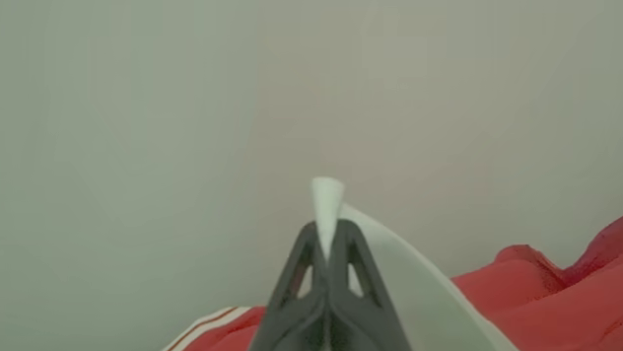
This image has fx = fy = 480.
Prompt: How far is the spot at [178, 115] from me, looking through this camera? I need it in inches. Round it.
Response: 15 inches

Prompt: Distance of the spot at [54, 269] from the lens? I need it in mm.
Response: 361 millimetres

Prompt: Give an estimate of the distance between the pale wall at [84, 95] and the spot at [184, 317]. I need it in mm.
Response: 202 millimetres

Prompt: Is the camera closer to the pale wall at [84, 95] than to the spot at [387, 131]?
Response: Yep

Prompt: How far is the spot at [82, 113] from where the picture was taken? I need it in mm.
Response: 346 millimetres

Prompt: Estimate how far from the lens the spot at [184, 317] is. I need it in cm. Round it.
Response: 41 centimetres

